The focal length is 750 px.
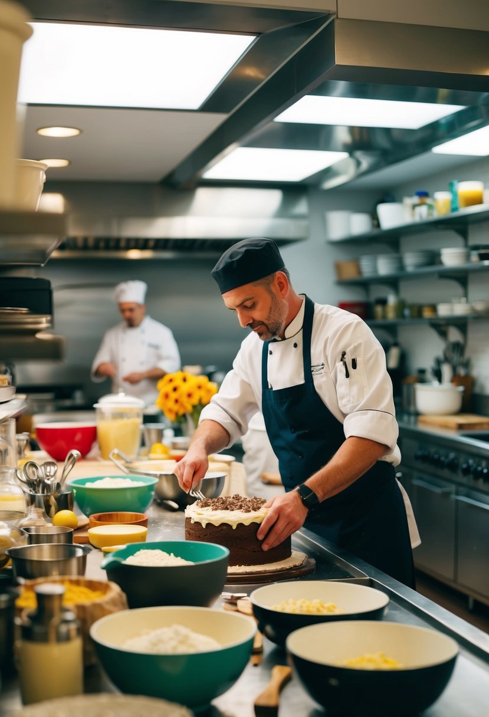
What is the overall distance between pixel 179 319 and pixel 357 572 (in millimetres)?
5238

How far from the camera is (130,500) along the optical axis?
7.45 feet

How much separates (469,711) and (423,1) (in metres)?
1.96

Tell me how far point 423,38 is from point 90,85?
1.28m

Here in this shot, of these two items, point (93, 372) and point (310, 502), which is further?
point (93, 372)

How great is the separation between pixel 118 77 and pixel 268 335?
1111 millimetres

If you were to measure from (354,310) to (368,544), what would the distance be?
470 centimetres

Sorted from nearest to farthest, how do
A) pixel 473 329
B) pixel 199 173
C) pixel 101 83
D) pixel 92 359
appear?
pixel 101 83 < pixel 199 173 < pixel 473 329 < pixel 92 359

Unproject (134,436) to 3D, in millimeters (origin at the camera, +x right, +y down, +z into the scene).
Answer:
(-498, 354, 3408)

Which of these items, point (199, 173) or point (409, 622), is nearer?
point (409, 622)

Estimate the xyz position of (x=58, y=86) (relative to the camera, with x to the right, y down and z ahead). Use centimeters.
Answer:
(-71, -103, 286)

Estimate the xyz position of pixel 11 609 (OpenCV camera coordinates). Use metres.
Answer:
(-0.36, 0.39, 1.16)

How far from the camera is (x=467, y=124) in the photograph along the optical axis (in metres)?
2.87

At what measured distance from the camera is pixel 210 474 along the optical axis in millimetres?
2537

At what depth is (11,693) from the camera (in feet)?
3.78

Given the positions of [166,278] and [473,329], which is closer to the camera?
[473,329]

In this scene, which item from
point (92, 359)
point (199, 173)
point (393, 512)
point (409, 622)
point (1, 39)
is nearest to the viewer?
point (1, 39)

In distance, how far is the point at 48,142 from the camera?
13.7ft

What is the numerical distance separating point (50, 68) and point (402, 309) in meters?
4.31

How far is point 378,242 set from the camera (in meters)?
7.00

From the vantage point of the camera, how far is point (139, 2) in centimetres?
196

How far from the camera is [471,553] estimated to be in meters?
4.23

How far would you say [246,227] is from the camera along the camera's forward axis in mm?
6117
